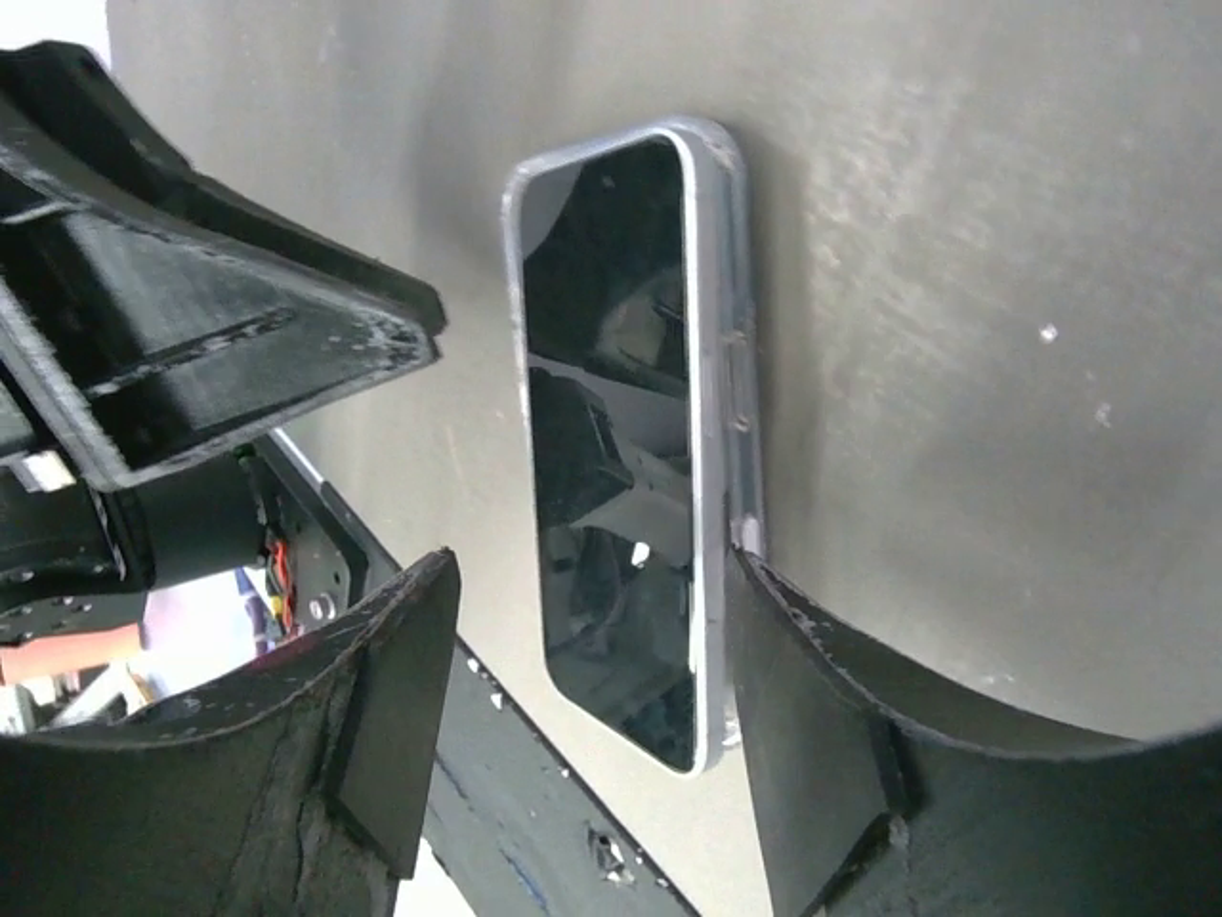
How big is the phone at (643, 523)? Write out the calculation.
Actual span: about 14.7 cm
Edge pixels: (620, 135), (657, 759)
Span in the image = sqrt((657 - 620)^2 + (759 - 135)^2) = 625 px
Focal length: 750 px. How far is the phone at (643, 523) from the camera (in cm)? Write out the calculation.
Distance from the camera = focal length * actual span / span in the image = 750 * 14.7 / 625 = 17.6 cm
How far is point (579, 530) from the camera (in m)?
0.198
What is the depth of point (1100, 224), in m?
0.118
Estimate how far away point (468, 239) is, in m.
0.236
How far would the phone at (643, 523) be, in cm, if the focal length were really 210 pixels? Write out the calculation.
Distance from the camera = focal length * actual span / span in the image = 210 * 14.7 / 625 = 4.9 cm
